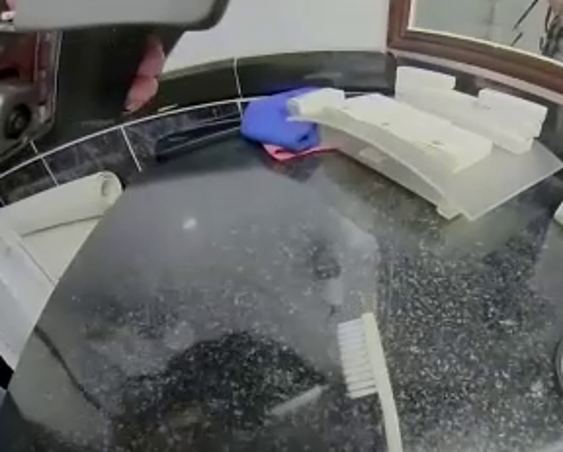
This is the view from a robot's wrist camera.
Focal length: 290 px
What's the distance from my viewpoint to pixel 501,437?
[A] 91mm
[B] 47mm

A

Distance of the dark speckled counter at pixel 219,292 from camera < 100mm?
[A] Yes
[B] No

B

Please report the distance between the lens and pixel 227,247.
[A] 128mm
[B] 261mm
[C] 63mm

B

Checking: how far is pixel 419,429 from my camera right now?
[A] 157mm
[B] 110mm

B

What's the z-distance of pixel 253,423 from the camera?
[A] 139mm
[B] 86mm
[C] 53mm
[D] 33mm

A

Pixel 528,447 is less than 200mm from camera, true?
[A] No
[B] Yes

B

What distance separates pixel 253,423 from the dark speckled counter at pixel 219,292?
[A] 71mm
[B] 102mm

B

